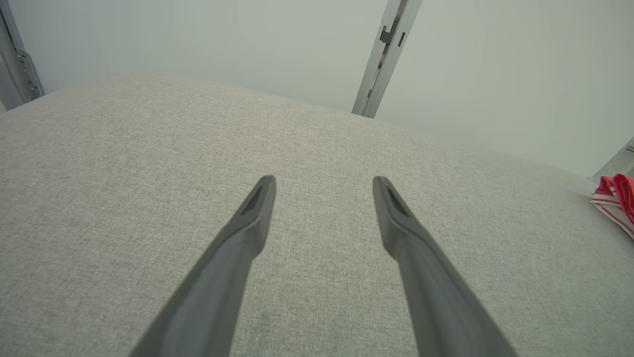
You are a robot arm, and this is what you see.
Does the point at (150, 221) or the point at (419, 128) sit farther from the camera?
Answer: the point at (419, 128)
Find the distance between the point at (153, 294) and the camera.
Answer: about 15 cm
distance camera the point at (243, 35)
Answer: about 62 cm
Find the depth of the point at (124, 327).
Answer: about 13 cm
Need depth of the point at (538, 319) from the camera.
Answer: about 19 cm
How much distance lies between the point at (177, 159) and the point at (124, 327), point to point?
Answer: about 15 cm
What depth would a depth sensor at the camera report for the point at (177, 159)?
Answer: about 24 cm
